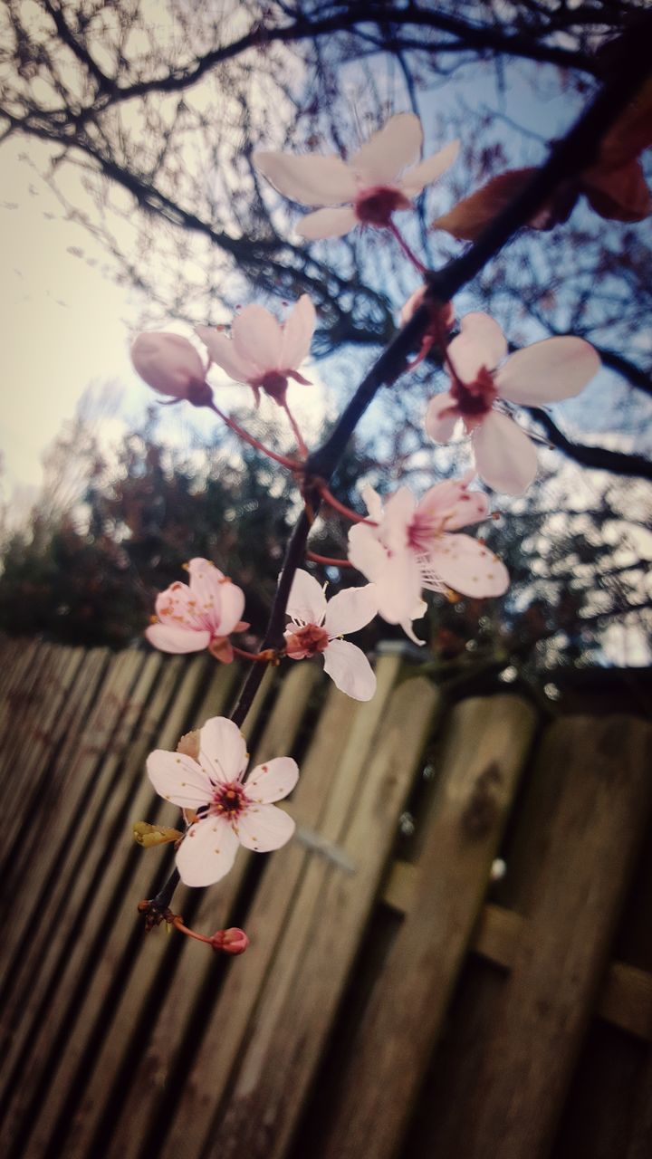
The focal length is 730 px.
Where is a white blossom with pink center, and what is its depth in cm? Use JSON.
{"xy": [358, 177], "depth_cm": 9.8}
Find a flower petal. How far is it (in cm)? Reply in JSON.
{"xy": [548, 371], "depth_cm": 10.1}
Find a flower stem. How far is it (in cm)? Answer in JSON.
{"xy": [255, 441], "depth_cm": 9.9}
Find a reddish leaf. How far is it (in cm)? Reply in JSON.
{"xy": [483, 205], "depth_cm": 9.4}
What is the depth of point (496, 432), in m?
0.107
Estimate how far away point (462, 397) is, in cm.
10.5
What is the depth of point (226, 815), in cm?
11.9
